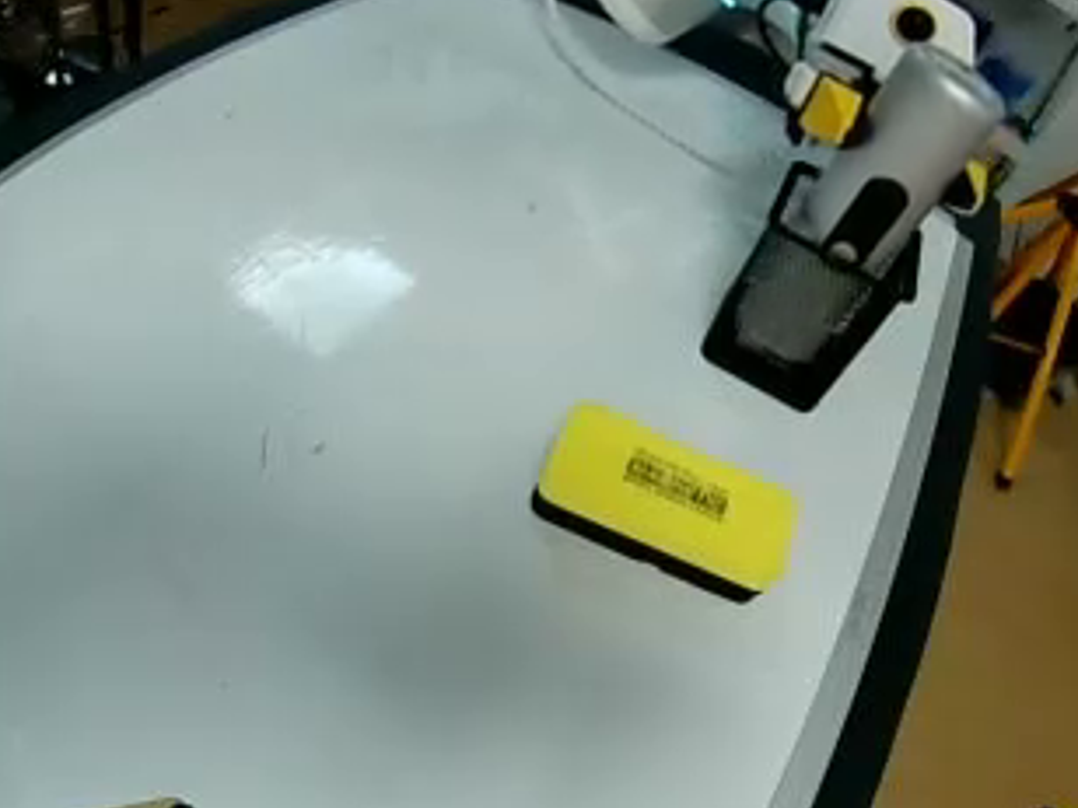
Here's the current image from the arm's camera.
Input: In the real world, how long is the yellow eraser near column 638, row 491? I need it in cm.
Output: I'd put the yellow eraser near column 638, row 491 at 11.0 centimeters.
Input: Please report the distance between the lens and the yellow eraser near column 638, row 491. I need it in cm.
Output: It's 30.5 centimeters away.
